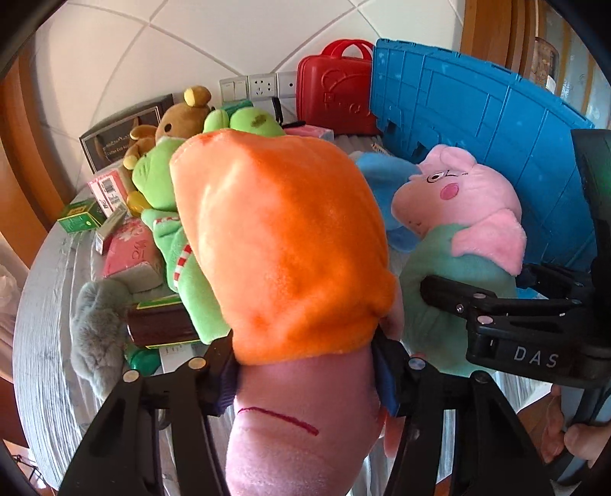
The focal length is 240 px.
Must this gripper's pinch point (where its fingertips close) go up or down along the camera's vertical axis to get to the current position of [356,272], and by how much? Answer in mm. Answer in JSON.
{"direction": "up", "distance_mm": 30}

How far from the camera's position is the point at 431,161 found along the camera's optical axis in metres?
0.256

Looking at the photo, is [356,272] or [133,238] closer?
[356,272]

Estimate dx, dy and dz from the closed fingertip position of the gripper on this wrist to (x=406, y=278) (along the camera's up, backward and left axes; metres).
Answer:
(0.021, -0.016, -0.068)

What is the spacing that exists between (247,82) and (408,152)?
0.463 metres

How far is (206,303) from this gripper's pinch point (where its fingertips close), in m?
0.081

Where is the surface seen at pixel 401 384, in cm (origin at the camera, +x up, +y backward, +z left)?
(-4.2, -6.6, -3.2)

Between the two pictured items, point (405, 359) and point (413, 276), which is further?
point (413, 276)

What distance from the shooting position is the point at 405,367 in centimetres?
7.0

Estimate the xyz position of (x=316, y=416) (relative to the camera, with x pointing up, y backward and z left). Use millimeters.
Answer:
(-52, -65, -4)

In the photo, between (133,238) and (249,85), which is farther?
(249,85)

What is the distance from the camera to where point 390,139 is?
0.441m

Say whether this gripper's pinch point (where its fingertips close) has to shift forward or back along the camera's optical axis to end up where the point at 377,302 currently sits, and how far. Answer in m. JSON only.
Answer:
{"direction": "back", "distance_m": 0.048}

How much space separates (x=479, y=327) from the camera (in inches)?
2.61

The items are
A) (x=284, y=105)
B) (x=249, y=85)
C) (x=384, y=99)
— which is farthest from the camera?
(x=284, y=105)

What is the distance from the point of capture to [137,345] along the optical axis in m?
0.172

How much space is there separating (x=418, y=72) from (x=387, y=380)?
43.2 centimetres

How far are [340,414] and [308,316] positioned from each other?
0.037 metres

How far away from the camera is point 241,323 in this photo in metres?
0.078

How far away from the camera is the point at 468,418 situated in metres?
0.047

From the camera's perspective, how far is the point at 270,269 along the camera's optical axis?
0.073m

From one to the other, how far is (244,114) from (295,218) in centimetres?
21.1

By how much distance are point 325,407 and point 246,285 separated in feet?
0.161

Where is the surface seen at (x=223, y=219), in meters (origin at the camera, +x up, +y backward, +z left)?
(0.013, -0.074, 0.027)

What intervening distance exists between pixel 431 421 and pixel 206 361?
0.075 m

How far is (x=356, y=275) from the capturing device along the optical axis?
0.076 metres

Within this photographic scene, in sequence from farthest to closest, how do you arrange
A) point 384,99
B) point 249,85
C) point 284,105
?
1. point 284,105
2. point 249,85
3. point 384,99
